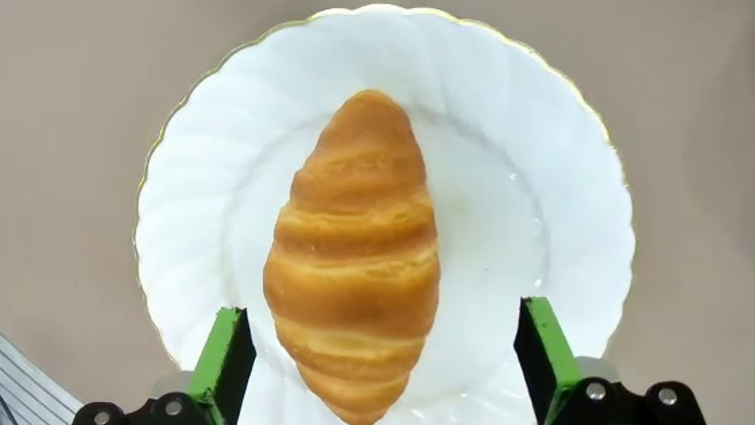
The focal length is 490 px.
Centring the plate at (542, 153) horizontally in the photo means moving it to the left.
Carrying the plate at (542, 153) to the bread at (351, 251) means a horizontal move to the left in the frame.
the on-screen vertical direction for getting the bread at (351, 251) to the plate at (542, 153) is up
